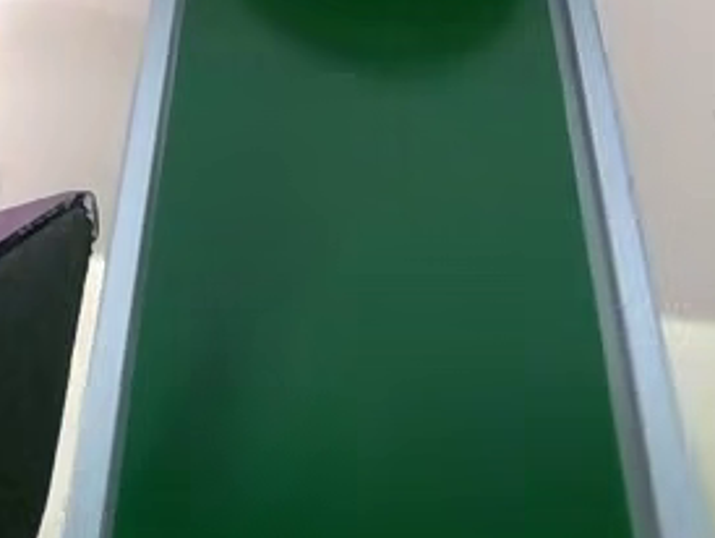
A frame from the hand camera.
(1) Is the separation between the green conveyor at 384,416 and the camera under 200 mm? Write 1 for yes and 0 for no.
Solution: 1
(2) Is the separation between the spot at 601,147 and the camera under 80 mm? Write 1 for yes and 0 for no.
Solution: 0
(3) Is the separation between the spot at 257,460 and the camera under 200 mm? Write 1 for yes and 0 for no.
Solution: 1
(4) Is the separation between the spot at 150,351 and the camera under 90 mm? Write 1 for yes and 0 for no.
Solution: 0
(5) Is the separation between the spot at 204,163 and the camera under 200 mm? Write 1 for yes and 0 for no.
Solution: 1
(6) Is the separation between the spot at 163,534 and the camera under 180 mm? Write 1 for yes and 0 for no.
Solution: 1
(7) Camera-to-spot at 497,53 range? Use millimeters. A rough figure will do. Reply in plain English.
Solution: Estimated at 161 mm.
